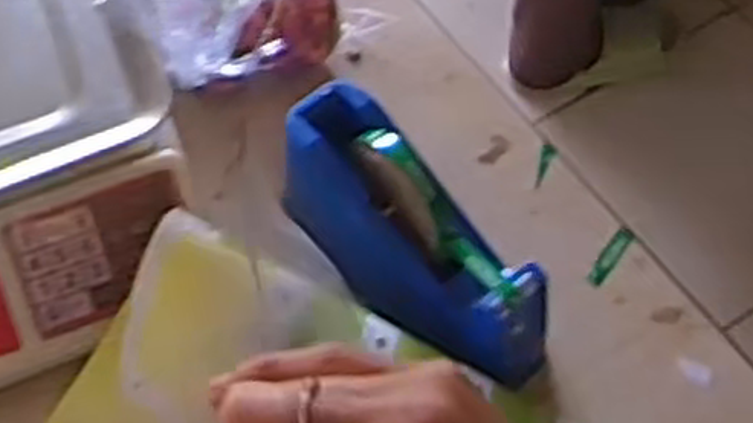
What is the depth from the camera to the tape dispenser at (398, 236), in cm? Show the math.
Edges: (285, 119), (537, 377)
Real size across the view ~ 22.1 cm
Size in the image = sqrt((537 - 285)**2 + (377 - 119)**2) = 361 px
Focal length ~ 1110 px
Distance = focal length * real size / size in the image = 1110 * 22.1 / 361 = 68.0 cm
